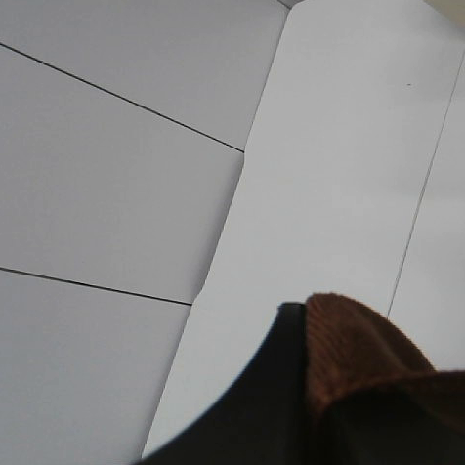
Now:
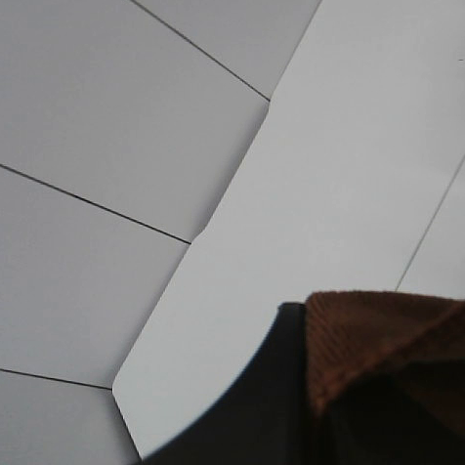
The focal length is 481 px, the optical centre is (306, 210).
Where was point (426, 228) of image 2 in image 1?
[406, 249]
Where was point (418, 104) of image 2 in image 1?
[378, 132]
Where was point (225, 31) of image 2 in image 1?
[188, 98]
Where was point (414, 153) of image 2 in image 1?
[382, 180]
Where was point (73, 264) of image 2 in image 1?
[81, 348]
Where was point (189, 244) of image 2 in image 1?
[190, 306]
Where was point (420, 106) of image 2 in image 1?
[380, 134]
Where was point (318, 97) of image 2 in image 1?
[287, 141]
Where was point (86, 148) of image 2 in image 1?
[74, 235]
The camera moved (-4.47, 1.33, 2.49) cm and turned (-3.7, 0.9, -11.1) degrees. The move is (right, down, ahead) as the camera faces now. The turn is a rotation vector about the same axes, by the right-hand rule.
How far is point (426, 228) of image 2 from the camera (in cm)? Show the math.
Same point in image 1: (406, 249)
Lens distortion: small
Corrected for the turn = (406, 249) rotated by (3.7, -0.9, 11.1) degrees = (391, 236)
Shift in x = 391 − 426 = -35 px
Pixels from centre = 391 − 306 = 85 px
Depth = (focal length × move right − pixels from centre × move ahead) / shift = (481 × (-4.47) − 85 × 2.49) / (-35) = (-2150.07 − 211.65) / (-35) = -2361.72 / (-35) = 67.5 cm
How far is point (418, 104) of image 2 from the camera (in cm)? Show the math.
Same point in image 1: (378, 132)
Lens distortion: small
Corrected for the turn = (378, 132) rotated by (3.7, -0.9, 11.1) degrees = (388, 115)
Shift in x = 388 − 418 = -30 px
Pixels from centre = 388 − 306 = 82 px
Depth = (focal length × move right − pixels from centre × move ahead) / shift = (481 × (-4.47) − 82 × 2.49) / (-30) = (-2150.07 − 204.18) / (-30) = -2354.25 / (-30) = 78.5 cm
